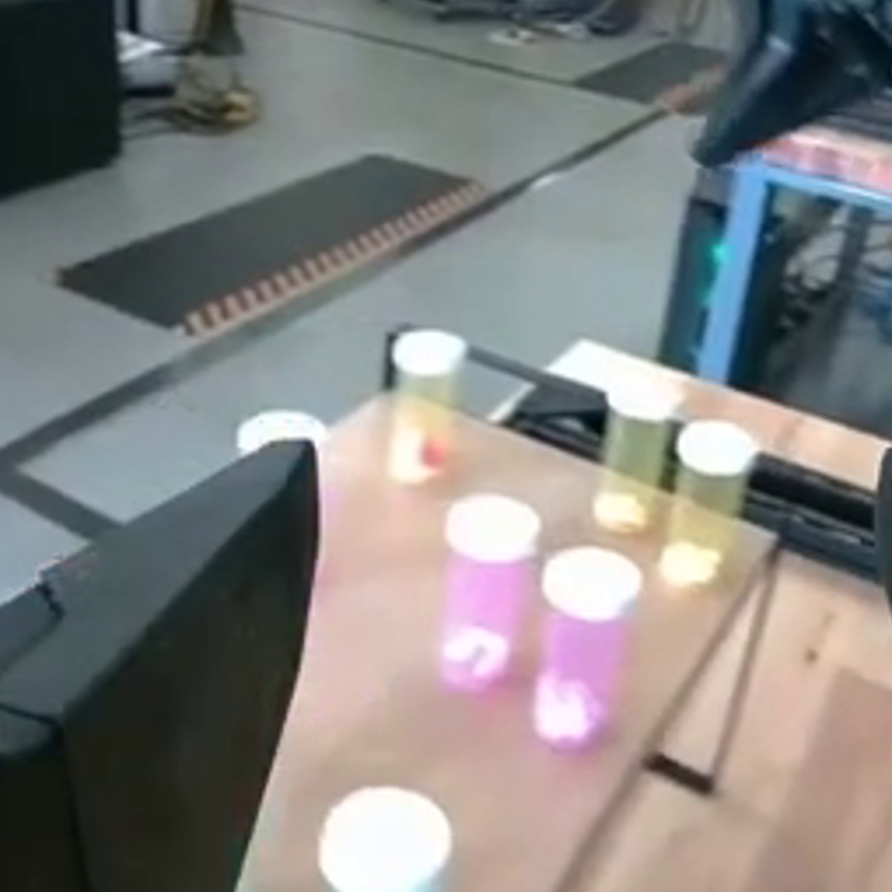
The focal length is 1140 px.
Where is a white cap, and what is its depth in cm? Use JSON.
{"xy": [383, 848], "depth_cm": 24.8}
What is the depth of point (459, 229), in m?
3.420
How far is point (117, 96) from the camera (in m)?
3.508
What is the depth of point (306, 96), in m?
4.456
